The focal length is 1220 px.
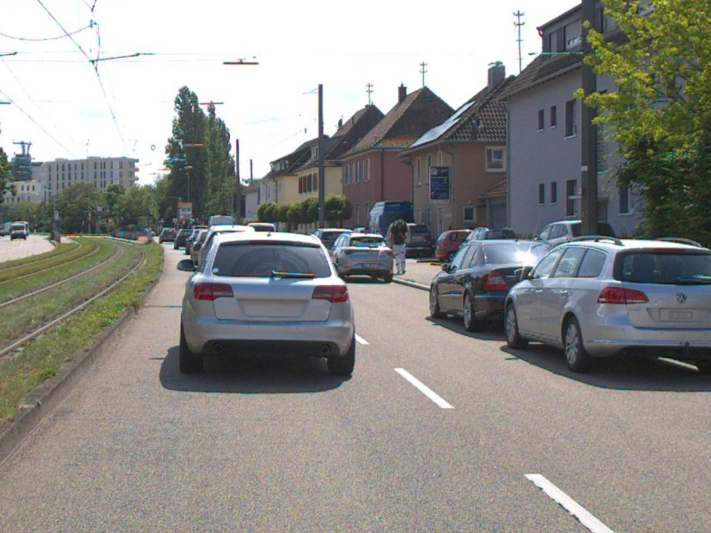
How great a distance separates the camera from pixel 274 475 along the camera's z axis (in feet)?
24.9

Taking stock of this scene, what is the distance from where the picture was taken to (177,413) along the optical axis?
10091mm

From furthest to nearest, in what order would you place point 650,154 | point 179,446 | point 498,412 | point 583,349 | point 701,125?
point 650,154 → point 701,125 → point 583,349 → point 498,412 → point 179,446

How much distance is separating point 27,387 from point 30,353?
3.10 meters

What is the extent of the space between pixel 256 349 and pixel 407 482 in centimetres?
433

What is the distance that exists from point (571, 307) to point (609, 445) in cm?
552

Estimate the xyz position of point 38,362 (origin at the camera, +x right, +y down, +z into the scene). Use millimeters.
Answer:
(-3089, 896, 11730)

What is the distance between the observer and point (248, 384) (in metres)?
11.9

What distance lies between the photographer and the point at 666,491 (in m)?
7.47

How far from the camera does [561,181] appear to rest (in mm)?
45570

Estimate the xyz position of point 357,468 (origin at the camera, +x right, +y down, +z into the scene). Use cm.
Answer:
(1, 123, 788)

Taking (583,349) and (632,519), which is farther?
(583,349)

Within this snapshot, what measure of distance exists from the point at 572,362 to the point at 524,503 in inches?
292

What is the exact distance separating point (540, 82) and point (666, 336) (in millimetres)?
35303

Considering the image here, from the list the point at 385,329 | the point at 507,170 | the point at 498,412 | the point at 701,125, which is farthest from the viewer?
the point at 507,170

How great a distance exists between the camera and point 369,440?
9.03m

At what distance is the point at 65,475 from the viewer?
7.41 m

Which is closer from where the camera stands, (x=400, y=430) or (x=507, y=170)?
(x=400, y=430)

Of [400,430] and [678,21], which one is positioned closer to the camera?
[400,430]

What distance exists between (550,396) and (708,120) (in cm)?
1338

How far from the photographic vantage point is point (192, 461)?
26.3 feet

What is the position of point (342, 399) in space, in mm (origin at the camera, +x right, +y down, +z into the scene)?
(-120, 1148, 11112)

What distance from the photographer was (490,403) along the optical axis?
439 inches
